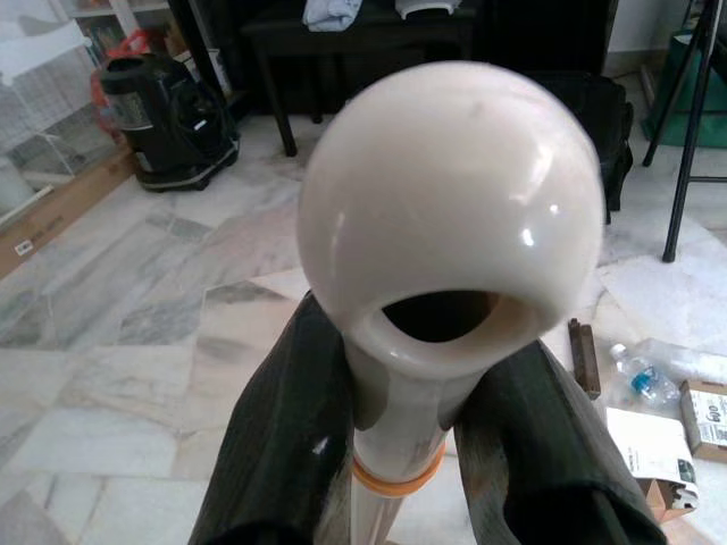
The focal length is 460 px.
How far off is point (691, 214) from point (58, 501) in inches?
58.93

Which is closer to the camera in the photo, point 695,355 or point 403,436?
point 403,436

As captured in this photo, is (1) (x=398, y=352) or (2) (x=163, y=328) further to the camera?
(2) (x=163, y=328)

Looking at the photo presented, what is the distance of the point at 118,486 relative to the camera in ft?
2.721

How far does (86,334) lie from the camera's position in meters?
1.114

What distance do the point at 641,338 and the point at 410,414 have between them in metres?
0.980

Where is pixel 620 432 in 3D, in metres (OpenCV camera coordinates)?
(0.399, 0.257, 0.732)

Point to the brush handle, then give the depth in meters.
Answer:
[449, 228], 0.057 meters

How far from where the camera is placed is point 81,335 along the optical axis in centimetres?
111.3

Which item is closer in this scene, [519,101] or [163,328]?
[519,101]

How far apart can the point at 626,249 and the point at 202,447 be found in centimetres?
101.2

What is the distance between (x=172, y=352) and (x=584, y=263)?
3.588 feet

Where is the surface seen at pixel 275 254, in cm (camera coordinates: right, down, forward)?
(-25.5, -4.4, 123.1)

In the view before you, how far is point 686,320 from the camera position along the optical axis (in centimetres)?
91.0

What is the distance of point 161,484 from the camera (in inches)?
32.31

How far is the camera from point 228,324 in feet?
3.513

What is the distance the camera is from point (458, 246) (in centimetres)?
5.7

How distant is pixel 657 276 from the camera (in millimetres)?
1000
